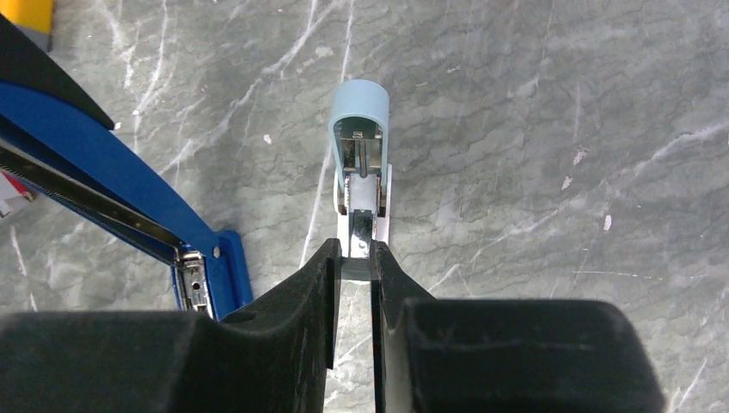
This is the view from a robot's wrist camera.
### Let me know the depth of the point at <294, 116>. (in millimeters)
approximately 199 mm

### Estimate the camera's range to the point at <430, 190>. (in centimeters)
approximately 20.1 cm

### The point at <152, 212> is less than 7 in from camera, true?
yes

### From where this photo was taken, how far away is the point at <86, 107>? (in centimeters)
approximately 11.6 cm

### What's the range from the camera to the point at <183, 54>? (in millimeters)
approximately 196 mm

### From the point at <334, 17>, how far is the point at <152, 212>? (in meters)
approximately 0.127 m

